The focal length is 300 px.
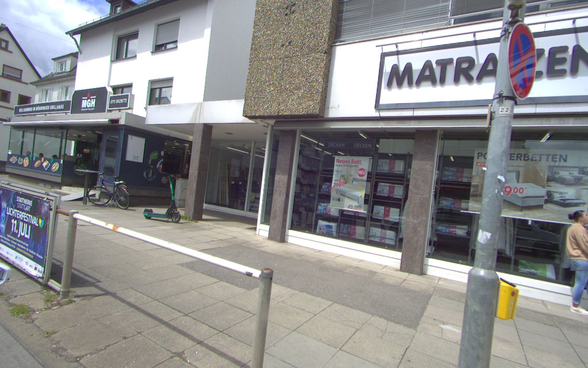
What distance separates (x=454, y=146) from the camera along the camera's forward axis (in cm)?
663

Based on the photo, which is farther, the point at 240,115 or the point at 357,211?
the point at 240,115

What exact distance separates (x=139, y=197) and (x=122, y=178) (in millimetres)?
976

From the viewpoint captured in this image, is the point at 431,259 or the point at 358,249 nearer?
the point at 431,259

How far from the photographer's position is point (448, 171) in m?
6.62

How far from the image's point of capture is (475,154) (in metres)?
6.38

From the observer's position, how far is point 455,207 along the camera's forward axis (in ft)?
21.2

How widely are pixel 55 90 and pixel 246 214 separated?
87.8ft

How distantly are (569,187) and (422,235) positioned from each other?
2413 millimetres

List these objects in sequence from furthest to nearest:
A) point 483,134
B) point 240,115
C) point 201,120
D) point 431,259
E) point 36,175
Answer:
point 36,175
point 201,120
point 240,115
point 483,134
point 431,259

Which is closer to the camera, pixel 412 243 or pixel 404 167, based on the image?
pixel 412 243

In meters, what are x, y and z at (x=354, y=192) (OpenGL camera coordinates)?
(1.34, -0.01, -6.88)

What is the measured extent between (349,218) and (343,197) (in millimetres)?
790

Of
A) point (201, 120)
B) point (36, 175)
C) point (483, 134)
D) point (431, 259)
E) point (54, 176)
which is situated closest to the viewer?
point (431, 259)

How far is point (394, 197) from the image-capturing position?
7.22m

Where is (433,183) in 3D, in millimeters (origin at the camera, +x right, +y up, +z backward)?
(2698, 165, -5896)

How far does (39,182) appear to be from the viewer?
46.3 ft

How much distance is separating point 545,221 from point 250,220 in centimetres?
800

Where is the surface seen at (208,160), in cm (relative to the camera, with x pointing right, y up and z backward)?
(-270, 94, -940)

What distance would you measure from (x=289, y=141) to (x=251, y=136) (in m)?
3.30

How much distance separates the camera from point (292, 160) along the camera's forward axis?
7.52m

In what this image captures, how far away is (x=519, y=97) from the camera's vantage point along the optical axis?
5.74ft

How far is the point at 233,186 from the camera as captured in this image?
12121mm
